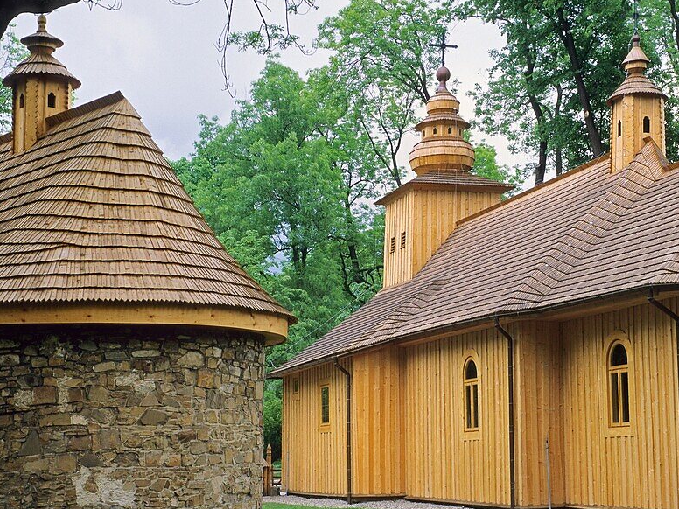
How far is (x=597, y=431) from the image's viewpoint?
1623 cm

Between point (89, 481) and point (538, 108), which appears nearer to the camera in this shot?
point (89, 481)

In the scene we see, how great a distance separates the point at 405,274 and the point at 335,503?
6003 mm

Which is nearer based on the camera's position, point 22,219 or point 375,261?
point 22,219

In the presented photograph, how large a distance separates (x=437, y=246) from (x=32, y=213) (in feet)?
47.5

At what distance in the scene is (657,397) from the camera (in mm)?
14926

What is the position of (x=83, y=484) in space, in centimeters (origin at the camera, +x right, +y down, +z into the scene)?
(-245, 221, 1082)

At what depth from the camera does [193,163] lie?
42.3 metres

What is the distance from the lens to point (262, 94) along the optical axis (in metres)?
36.9

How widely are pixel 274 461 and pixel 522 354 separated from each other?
22.6m

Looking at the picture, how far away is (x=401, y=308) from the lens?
2191 cm

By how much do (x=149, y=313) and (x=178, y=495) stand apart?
6.06ft

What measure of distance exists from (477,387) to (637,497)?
4.00m

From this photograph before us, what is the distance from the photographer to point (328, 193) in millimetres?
34071

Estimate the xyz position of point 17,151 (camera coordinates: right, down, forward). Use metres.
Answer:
(-4.04, -1.29, 14.16)

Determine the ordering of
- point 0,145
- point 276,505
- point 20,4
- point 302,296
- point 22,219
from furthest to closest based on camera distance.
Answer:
point 302,296
point 276,505
point 0,145
point 22,219
point 20,4

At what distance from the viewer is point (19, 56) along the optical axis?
108ft

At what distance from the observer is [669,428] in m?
14.6

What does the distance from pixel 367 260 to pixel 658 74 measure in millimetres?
12554

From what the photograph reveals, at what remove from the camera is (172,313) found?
11.1 meters

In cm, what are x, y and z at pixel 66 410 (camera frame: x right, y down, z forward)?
(-263, 151, 1090)

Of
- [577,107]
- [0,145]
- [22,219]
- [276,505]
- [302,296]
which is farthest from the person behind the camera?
[302,296]

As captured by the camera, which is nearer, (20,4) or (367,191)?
(20,4)
